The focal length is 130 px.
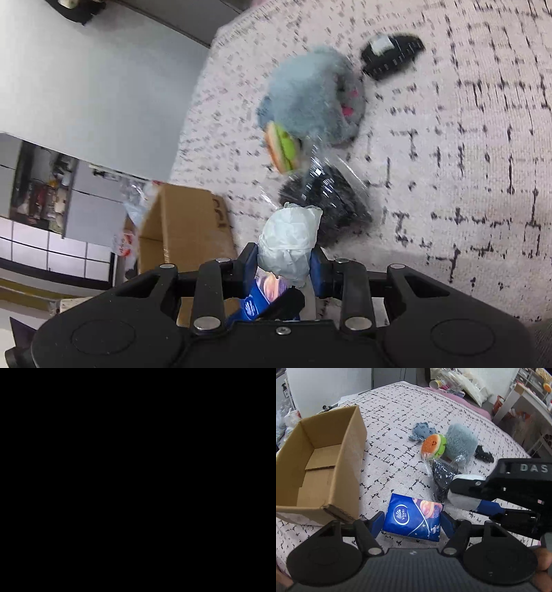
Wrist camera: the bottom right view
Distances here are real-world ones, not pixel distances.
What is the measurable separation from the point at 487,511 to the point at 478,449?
203mm

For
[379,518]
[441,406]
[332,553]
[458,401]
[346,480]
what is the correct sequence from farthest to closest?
1. [458,401]
2. [441,406]
3. [346,480]
4. [379,518]
5. [332,553]

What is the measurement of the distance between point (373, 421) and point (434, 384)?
528 millimetres

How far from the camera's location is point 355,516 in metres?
0.159

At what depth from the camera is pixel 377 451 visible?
263 millimetres

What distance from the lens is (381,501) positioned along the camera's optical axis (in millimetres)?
202

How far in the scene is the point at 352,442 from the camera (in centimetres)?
17.0

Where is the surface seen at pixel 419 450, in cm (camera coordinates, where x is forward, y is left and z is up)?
(27.7, -1.6, 7.2)

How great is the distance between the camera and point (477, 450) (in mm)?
276

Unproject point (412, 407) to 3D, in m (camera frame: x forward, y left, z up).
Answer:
(0.362, 0.001, 0.242)

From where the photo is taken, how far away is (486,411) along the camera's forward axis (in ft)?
1.508

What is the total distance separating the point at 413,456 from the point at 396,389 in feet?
1.231

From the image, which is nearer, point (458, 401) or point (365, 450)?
point (365, 450)

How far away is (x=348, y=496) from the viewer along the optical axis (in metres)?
0.145

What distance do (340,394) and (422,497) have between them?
4.832 feet

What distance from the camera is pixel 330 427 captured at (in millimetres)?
213

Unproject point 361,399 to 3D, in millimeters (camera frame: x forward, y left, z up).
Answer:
(363, 186, 301)

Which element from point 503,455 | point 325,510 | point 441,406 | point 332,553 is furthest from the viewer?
point 441,406

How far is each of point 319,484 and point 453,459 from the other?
0.262 m

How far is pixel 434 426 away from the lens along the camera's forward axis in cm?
32.7

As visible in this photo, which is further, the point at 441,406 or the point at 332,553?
the point at 441,406

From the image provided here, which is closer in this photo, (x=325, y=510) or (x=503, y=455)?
(x=325, y=510)

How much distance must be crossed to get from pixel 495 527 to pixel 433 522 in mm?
74
